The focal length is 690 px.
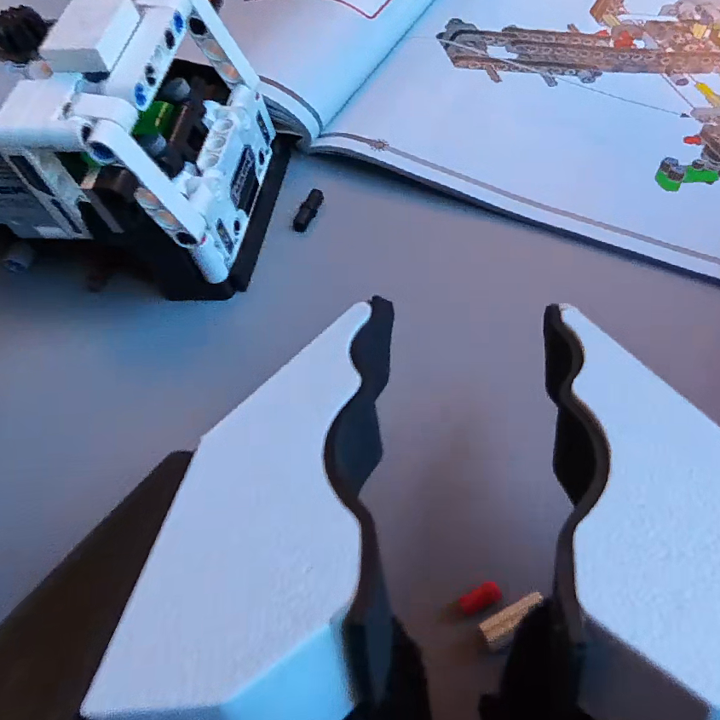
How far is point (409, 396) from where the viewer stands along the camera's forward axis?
197 millimetres

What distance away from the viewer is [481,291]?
21.3cm

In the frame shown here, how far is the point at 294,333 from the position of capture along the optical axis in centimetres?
21.9

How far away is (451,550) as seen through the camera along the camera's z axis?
17.1cm

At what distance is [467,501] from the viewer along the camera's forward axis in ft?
0.579

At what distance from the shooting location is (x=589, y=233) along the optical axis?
0.702 ft

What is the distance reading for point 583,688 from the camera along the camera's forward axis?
0.070 m

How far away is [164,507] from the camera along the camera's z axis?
0.295 ft
